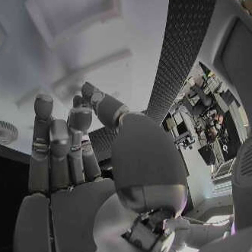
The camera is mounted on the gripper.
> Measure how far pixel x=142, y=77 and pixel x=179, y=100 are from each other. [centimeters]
290.6 cm
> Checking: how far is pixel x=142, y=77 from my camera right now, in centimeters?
16.4 cm
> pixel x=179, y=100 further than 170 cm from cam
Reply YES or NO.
YES
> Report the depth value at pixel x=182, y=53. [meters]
0.160 m
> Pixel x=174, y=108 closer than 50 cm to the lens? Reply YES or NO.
NO
